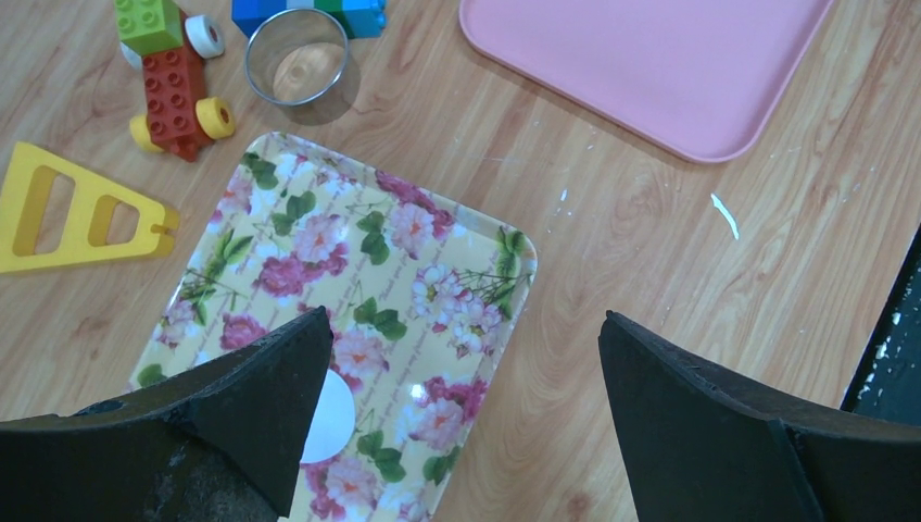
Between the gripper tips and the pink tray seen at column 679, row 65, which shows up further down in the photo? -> the gripper tips
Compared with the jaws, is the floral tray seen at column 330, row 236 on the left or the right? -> left
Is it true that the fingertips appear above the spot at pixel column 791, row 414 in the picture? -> yes
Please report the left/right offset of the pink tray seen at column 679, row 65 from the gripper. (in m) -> right by 0.146
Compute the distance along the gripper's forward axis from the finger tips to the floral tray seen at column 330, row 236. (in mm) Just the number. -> 136
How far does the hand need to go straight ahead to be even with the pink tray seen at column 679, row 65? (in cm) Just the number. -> 22.9
